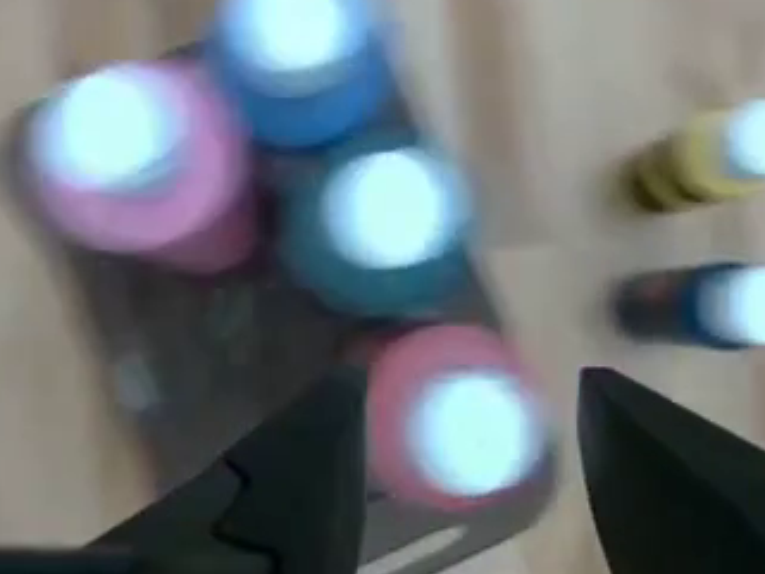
Trimming one side off the image so that the yellow paint bottle at column 742, row 148 is cut out, which side goes, the right or left?
[A] left [B] right
B
To push the yellow paint bottle at column 742, row 148 away from the gripper, which side of it should your hand go on, left or right, as seen from the camera?
[A] left [B] right
A
Where would you grab the pink bottle at column 137, row 141, its right or left side, to pull it out toward the nearest side edge of the image?
[A] right [B] left
B
In a camera coordinate system whose z axis points into the scene, would the pink bottle at column 137, row 141 sit at a lower z than the yellow paint bottle at column 742, row 148?
[A] yes [B] no
A
